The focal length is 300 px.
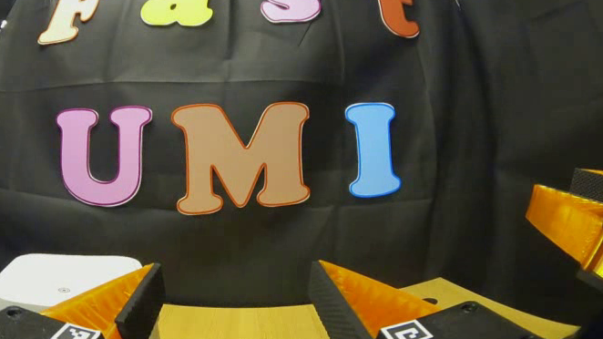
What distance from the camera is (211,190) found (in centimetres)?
65.9

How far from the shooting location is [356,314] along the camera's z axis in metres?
0.107

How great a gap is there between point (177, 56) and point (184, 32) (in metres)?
0.091

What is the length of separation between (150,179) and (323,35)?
62.7 centimetres

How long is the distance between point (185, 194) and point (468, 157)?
0.796m

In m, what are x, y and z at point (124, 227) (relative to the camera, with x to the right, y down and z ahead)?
(-0.437, 0.186, 0.624)

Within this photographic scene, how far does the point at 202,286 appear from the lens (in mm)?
682

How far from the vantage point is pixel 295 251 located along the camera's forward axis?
72.2cm

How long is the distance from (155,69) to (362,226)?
71.9 cm

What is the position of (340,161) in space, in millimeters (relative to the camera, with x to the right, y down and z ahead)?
(98, -20, 725)

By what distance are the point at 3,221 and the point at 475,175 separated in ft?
4.802

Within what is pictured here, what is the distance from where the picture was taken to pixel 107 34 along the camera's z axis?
607mm

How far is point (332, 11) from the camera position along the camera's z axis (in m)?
0.722

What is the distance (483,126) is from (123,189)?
1.042 meters

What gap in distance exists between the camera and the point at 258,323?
2.024 ft

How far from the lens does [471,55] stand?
753mm

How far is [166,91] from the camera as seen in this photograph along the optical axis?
0.635m

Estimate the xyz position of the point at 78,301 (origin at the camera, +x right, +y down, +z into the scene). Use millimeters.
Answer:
(-89, 71, 85)
